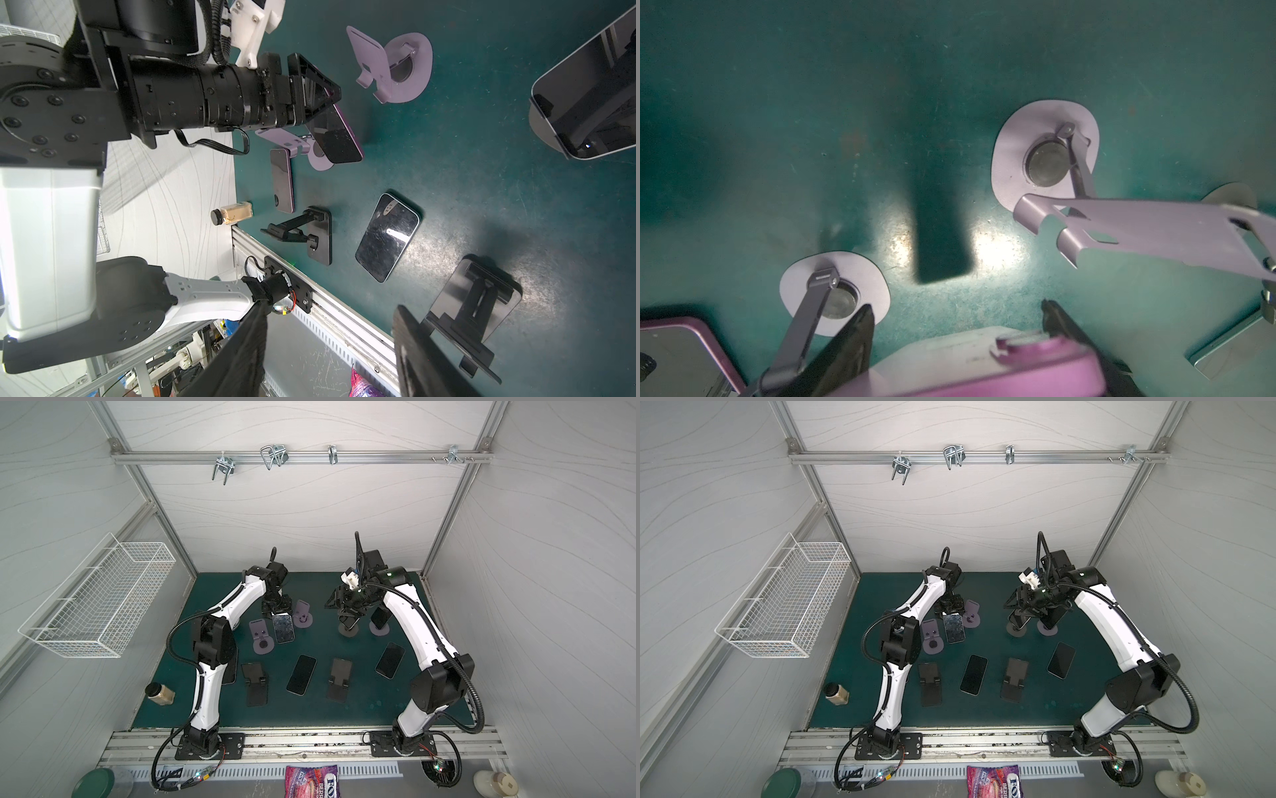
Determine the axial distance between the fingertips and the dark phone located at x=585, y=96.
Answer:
Around 123 millimeters.
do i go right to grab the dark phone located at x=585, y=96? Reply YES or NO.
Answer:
YES.
